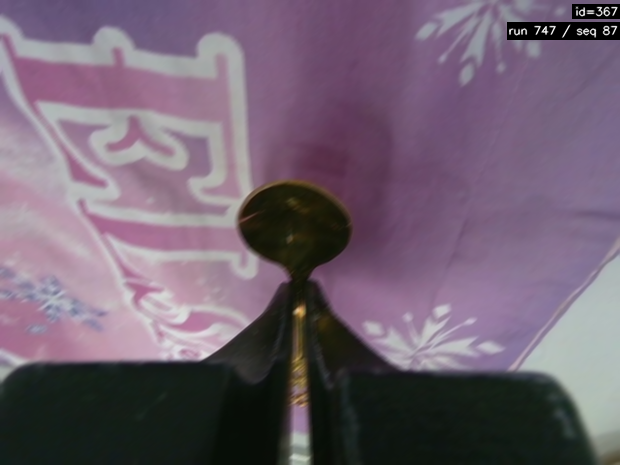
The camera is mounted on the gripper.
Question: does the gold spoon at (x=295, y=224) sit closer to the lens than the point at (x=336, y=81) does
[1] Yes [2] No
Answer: [2]

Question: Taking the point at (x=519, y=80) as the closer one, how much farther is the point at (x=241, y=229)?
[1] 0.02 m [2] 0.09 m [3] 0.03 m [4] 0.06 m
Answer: [3]

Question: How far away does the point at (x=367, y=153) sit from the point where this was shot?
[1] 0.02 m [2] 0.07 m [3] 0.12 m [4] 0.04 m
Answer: [3]

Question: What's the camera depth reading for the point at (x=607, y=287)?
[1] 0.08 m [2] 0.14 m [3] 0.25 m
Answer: [2]

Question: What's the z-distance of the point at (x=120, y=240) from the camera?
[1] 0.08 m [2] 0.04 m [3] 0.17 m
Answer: [3]

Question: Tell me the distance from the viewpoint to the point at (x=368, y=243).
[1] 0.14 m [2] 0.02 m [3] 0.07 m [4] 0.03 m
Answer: [1]

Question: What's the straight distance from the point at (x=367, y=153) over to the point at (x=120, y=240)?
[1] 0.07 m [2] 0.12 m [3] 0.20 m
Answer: [2]

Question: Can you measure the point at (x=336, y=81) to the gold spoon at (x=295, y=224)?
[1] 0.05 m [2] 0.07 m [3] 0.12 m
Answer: [1]

